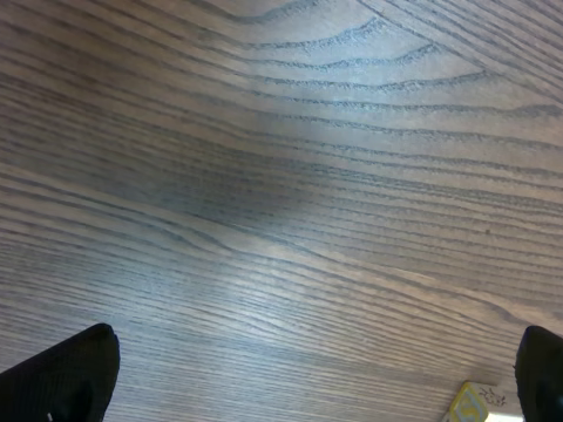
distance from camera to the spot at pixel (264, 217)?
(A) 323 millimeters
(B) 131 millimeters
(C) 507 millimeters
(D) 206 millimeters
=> D
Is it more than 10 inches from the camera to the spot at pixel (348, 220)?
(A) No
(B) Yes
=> A
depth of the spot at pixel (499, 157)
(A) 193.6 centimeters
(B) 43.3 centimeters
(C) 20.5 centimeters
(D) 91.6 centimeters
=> C
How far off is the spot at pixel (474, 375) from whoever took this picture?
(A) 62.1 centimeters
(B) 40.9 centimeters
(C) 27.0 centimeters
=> C
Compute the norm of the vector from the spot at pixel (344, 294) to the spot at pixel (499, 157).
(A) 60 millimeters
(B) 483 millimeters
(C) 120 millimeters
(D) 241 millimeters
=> C
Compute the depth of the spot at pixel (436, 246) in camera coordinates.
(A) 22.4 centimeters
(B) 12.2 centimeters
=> A
